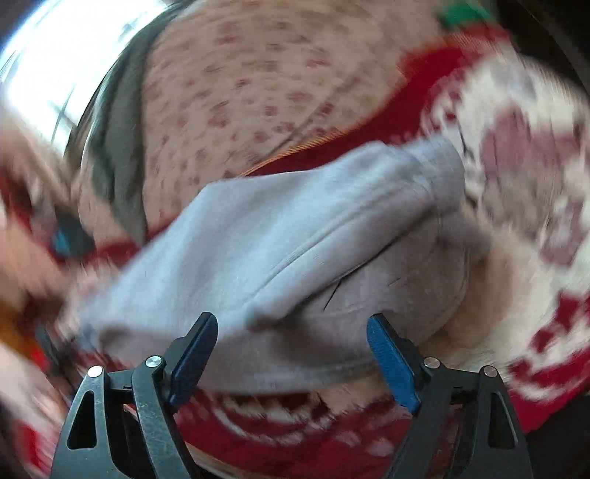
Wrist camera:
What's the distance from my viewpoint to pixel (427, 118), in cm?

24.6 centimeters.

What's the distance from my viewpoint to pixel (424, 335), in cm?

12.3 centimeters.

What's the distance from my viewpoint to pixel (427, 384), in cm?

5.9 centimeters.

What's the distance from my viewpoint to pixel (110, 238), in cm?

70.8 centimeters.

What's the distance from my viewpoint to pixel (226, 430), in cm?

16.3 centimeters.

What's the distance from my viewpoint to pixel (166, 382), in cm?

6.3 centimeters.

